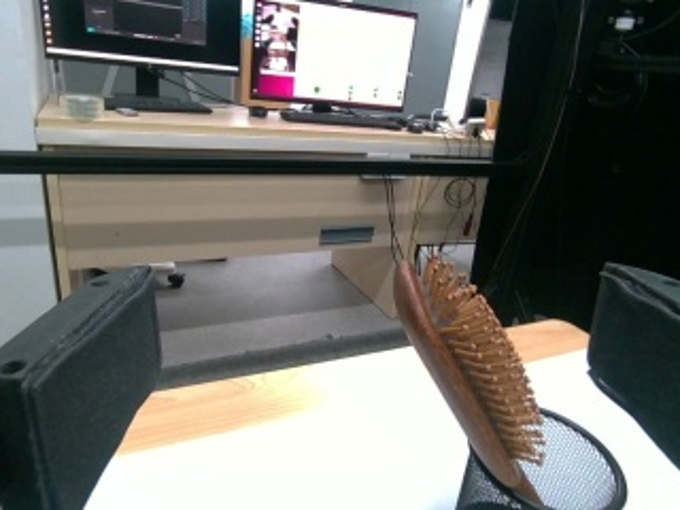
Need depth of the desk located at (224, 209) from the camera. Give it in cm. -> 140 cm
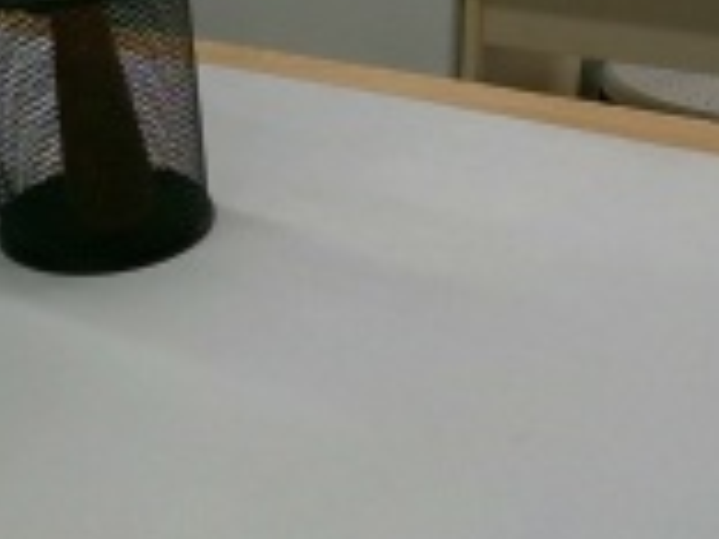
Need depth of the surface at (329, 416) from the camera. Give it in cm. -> 28 cm
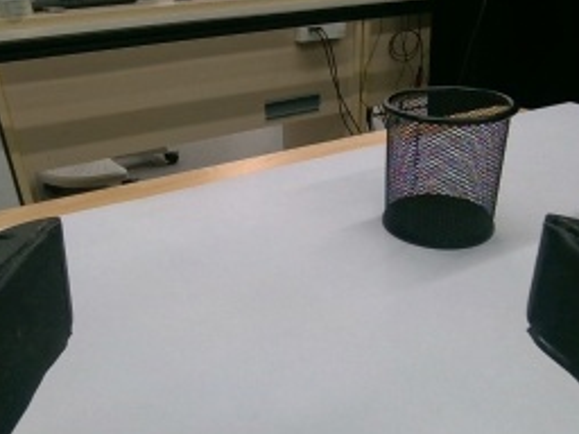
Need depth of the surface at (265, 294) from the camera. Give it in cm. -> 32 cm
